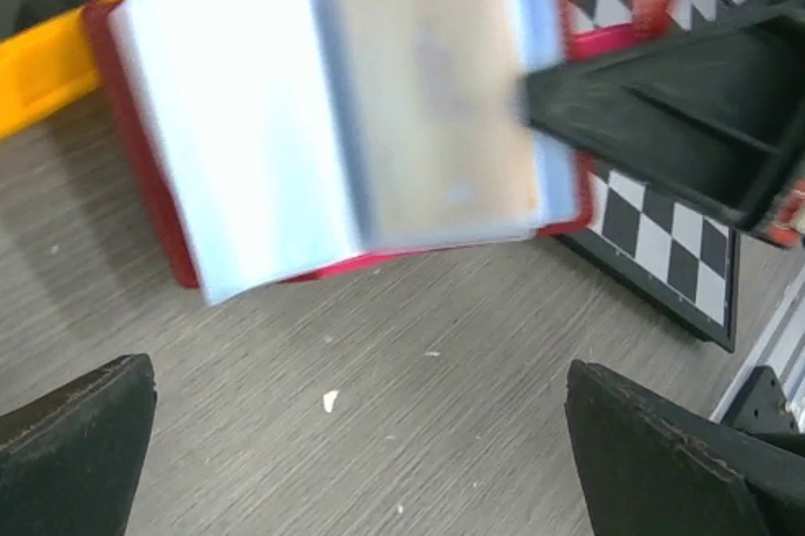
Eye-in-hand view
A hand reaching in from which edge of the photo is more likely to knock the red cover seen at (155, 196), left or right?
Left.
To drag the red cover seen at (155, 196) away from the centre of the photo, which way should it be pulled, right or left?
Left.
